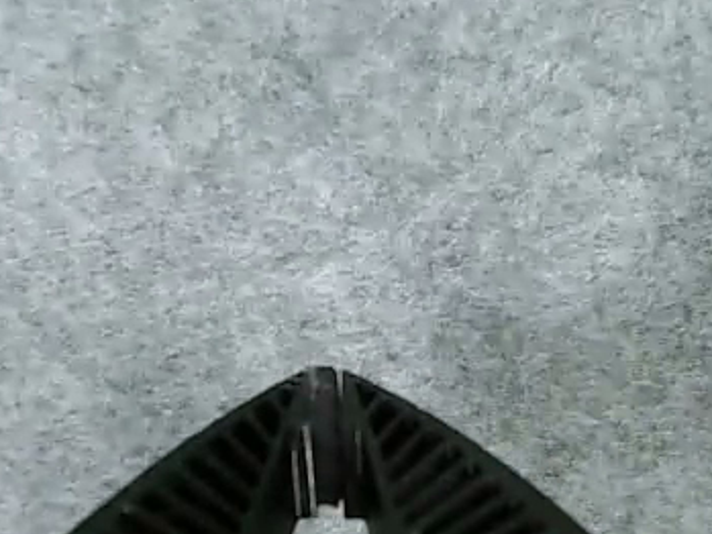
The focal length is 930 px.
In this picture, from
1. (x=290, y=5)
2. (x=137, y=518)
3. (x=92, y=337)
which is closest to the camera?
(x=137, y=518)

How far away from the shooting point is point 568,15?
0.149 m

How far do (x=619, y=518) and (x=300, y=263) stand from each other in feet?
0.274

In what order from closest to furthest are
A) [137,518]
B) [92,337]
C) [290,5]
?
[137,518] < [290,5] < [92,337]

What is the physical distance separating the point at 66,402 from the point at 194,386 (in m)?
0.024

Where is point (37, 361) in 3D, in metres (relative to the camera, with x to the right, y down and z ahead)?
(-0.059, 0.017, 0.174)

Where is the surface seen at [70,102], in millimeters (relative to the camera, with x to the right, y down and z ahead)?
(-47, -27, 154)

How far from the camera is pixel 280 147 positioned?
0.517 ft

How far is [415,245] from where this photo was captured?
0.540ft

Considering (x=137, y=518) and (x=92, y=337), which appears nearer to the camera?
(x=137, y=518)

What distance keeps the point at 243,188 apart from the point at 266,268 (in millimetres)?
15

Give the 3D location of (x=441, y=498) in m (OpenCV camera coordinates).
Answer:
(0.009, 0.026, 0.103)

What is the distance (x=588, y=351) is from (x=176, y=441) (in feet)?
0.263

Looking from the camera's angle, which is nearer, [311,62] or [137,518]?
[137,518]

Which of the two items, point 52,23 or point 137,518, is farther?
point 52,23

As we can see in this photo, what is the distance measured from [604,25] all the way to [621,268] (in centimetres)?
4.3

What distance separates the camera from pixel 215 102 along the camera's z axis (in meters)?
0.154

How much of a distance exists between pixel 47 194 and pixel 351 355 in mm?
61

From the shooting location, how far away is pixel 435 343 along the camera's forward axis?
0.564 feet

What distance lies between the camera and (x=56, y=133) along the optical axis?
0.513 feet

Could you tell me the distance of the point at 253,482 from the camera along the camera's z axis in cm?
11.1

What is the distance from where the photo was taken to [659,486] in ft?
0.604

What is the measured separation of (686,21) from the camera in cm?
14.9
